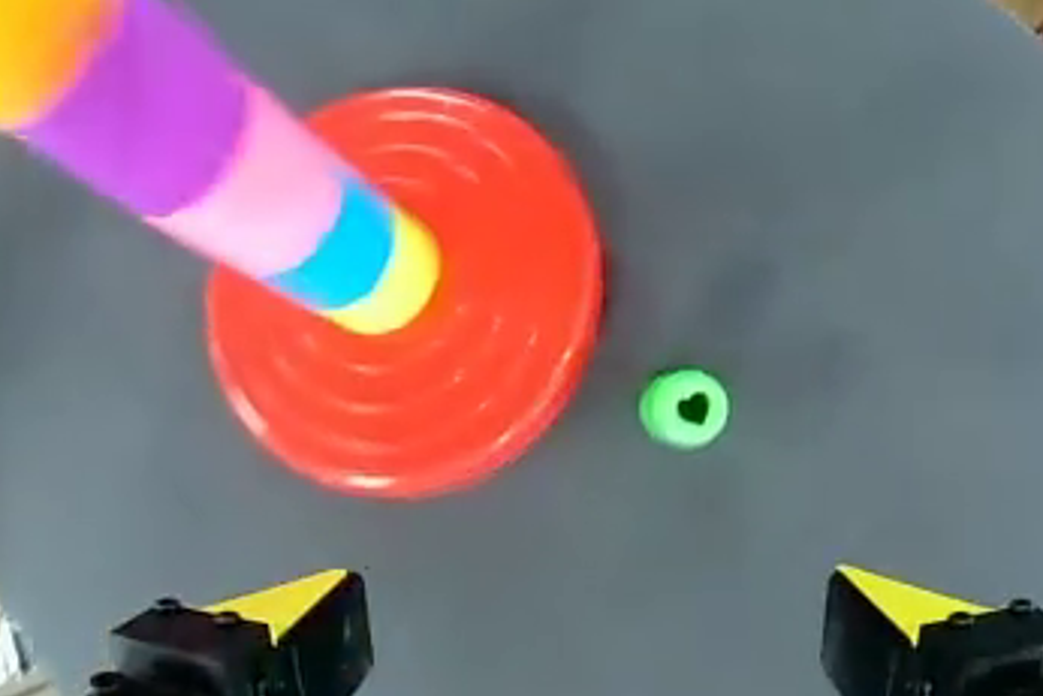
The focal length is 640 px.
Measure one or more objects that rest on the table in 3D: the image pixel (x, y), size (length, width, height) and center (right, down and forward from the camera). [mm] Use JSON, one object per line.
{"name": "green bead", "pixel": [682, 408], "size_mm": [30, 28, 32], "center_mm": [61, 24, 239]}

